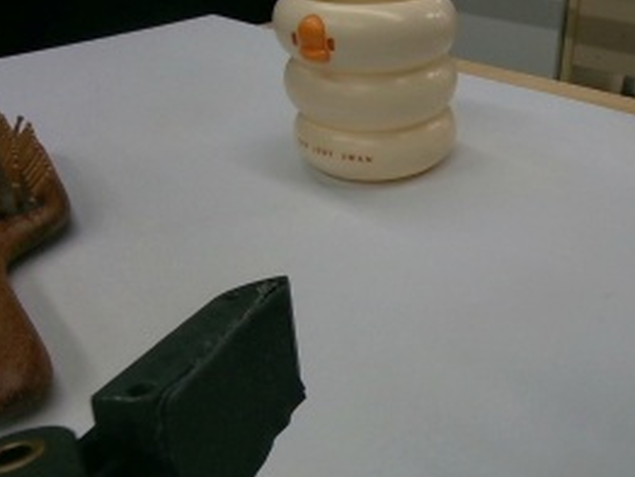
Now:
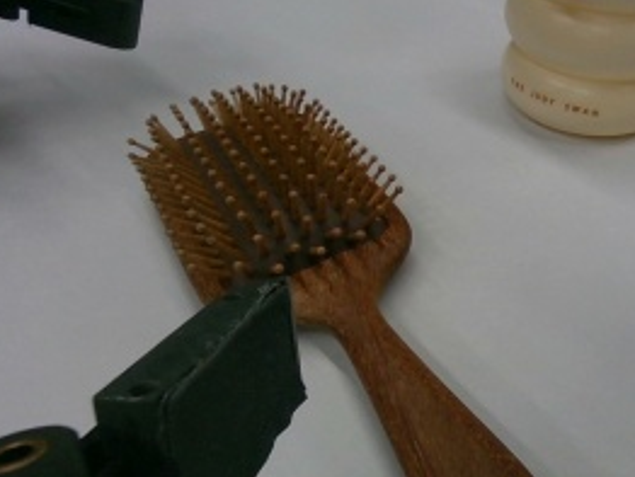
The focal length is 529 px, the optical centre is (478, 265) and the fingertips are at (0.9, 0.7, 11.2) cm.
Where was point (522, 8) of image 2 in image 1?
[297, 80]
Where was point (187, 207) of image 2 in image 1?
out of view
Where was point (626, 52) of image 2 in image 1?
[385, 104]
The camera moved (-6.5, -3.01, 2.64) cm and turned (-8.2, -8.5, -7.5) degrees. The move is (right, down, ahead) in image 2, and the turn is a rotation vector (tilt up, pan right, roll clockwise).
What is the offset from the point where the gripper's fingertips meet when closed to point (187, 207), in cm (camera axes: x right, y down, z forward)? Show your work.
Same point in image 1: out of view, so can't triangulate
Estimated depth ~ 20.3 cm
Right of the camera ~ -11.3 cm
Down from the camera ~ -2.3 cm
Offset = (right, down, depth) - fingertips = (-11.3, -2.3, 20.3) - (0.9, 0.7, 11.2) = (-12.2, -3.0, 9.1) cm
Between the fingers? no
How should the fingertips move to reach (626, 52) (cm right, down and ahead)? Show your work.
Same point in image 1: (385, 104)
Lens distortion: small
With the camera's turn undone = (385, 104) rotated by (8.2, 8.5, 7.5) degrees = (489, 13)
Shift in x = 489 - 626 = -137 px
Pixels from centre = 489 - 478 = 11 px
Depth = (focal length * move right - pixels from centre * move ahead) / shift = (529 * (-6.5) - 11 * 2.64) / (-137) = (-3438.5 - 29.04) / (-137) = -3467.54 / (-137) = 25.3 cm
Right of the camera = (x - centre x) * depth / focal length = (626 - 478) * 25.3 / 529 = 7.1 cm
Down from the camera = (y - centre y) * depth / focal length = (52 - 265) * 25.3 / 529 = -10.2 cm
Offset = (right, down, depth) - fingertips = (7.1, -10.2, 25.3) - (0.9, 0.7, 11.2) = (6.2, -10.9, 14.1) cm
Between the fingers? no
